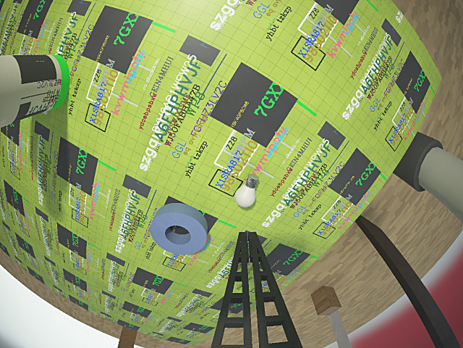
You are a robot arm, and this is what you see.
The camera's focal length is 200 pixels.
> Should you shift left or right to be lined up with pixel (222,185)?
Left.
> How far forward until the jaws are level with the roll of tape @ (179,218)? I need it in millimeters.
68 millimetres.
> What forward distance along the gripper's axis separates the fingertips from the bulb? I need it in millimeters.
71 millimetres.
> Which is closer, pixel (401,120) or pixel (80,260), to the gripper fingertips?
Pixel (401,120).
